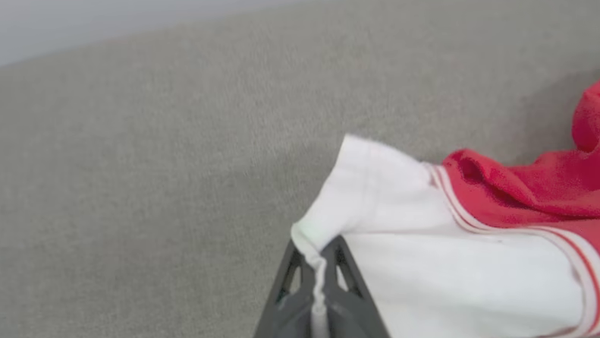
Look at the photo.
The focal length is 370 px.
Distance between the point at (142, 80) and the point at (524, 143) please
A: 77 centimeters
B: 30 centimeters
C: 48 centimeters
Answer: B
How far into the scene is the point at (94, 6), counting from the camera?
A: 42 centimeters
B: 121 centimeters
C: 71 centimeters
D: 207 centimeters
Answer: A
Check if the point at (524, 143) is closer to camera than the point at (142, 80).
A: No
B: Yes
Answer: B
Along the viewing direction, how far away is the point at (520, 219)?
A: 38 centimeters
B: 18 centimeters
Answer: B
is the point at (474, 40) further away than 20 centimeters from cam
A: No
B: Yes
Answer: B
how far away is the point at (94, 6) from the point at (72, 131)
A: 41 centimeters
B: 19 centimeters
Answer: B
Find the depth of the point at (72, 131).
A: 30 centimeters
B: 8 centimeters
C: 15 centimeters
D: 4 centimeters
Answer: A
